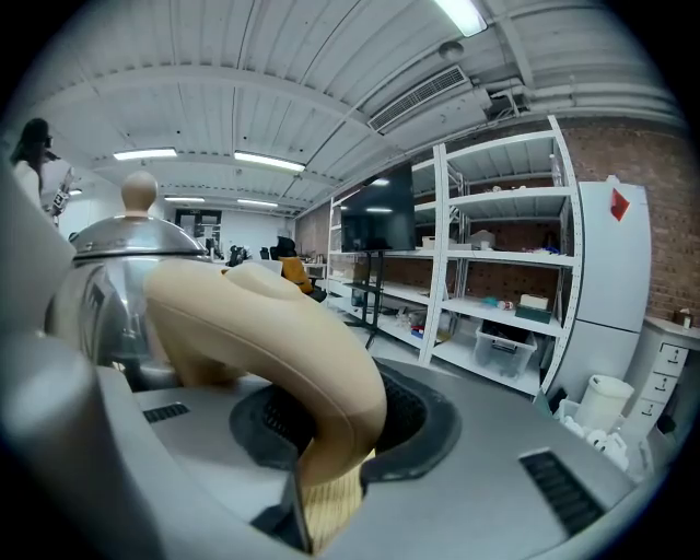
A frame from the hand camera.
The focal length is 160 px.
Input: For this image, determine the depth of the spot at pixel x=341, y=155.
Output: 2.79 m.
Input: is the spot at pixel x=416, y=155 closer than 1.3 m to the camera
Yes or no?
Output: No.
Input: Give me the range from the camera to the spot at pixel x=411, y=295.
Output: 1.51 m.
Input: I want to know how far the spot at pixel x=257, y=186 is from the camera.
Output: 4.08 m.
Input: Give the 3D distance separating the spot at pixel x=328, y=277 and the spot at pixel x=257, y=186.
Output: 3.65 m.
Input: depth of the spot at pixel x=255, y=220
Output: 5.12 m.
